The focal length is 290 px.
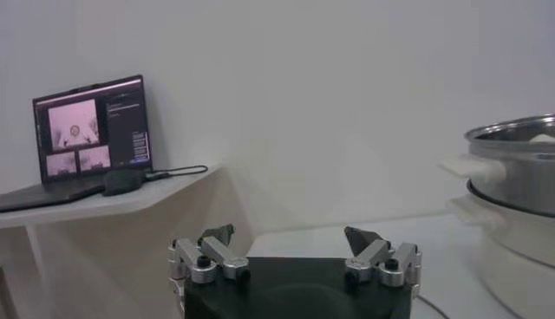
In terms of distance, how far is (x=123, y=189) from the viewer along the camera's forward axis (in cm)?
51.2

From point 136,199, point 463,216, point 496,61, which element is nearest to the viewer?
point 463,216

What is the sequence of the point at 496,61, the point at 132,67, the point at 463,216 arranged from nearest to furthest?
the point at 463,216 → the point at 496,61 → the point at 132,67

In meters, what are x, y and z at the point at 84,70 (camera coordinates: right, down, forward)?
(-0.547, -0.253, 0.794)

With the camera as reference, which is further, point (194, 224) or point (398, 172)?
point (194, 224)

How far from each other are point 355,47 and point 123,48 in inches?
23.89

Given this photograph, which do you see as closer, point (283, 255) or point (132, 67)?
point (283, 255)

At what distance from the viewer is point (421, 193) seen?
2.214 ft

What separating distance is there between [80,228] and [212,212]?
0.444 metres

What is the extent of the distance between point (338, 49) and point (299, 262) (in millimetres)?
601

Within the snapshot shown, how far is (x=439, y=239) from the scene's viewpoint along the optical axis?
0.559 meters

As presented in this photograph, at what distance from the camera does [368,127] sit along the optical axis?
67.8 cm

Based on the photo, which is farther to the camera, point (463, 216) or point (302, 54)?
point (302, 54)

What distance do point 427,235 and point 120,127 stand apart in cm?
79.0

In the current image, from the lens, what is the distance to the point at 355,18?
0.649 m

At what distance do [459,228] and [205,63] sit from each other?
0.700 meters

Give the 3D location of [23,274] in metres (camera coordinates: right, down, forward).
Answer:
(-0.679, 0.302, 0.753)

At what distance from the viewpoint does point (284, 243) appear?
67.5cm

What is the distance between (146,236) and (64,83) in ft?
1.634

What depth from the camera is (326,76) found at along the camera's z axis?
0.678m

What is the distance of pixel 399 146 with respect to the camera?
0.671 meters

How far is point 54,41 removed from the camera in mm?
798

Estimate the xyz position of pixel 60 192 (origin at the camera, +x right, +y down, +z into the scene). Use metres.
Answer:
(-0.446, 0.066, 0.576)
